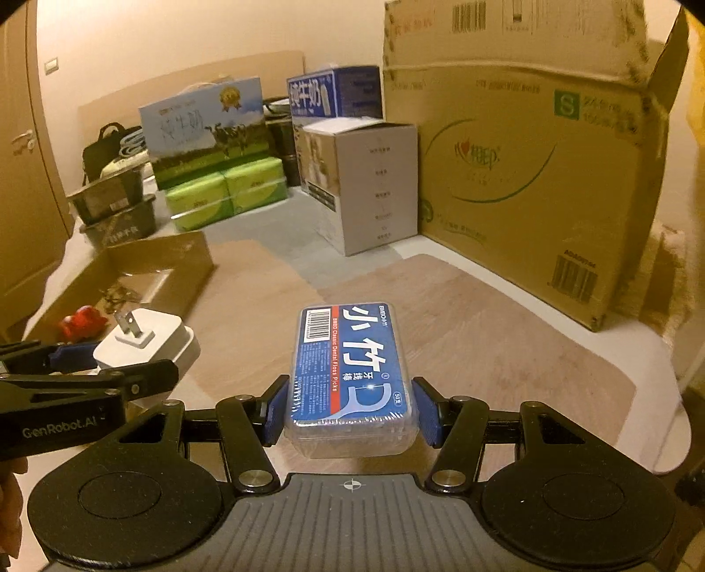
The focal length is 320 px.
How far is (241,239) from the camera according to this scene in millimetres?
557

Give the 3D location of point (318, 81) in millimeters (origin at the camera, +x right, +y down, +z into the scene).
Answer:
(-58, -394, 484)

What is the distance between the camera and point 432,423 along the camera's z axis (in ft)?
0.322

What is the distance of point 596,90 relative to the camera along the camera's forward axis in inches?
7.43

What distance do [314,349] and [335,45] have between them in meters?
1.803

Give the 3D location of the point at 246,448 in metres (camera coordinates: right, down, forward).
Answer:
(-0.024, 0.033, 0.068)

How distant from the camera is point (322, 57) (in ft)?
4.741

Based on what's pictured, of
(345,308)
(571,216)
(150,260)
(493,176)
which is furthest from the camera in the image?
(150,260)

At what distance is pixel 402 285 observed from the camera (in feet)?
1.340

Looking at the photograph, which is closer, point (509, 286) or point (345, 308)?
point (345, 308)

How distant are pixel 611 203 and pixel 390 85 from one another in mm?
361

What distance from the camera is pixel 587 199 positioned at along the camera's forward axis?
25.5cm

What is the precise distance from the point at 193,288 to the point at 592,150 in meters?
0.504

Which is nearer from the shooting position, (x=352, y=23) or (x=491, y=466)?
(x=491, y=466)

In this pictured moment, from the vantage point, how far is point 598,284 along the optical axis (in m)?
0.280

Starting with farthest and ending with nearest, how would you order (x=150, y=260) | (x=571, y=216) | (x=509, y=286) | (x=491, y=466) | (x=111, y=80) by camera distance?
(x=111, y=80), (x=150, y=260), (x=509, y=286), (x=571, y=216), (x=491, y=466)

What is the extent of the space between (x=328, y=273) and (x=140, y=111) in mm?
530

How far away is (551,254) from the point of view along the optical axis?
32.3 centimetres

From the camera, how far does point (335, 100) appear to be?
0.469 m

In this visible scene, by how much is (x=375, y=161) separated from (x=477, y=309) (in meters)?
0.235

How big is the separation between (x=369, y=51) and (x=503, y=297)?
1399 mm

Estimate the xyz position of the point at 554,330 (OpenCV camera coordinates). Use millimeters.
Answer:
(225, 30, 316)

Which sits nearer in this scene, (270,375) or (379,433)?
(379,433)
